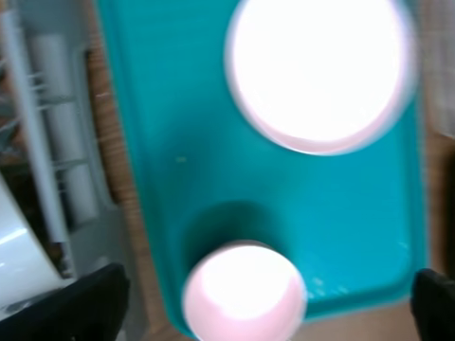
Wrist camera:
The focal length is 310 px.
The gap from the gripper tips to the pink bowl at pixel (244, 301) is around 25.7 centimetres.
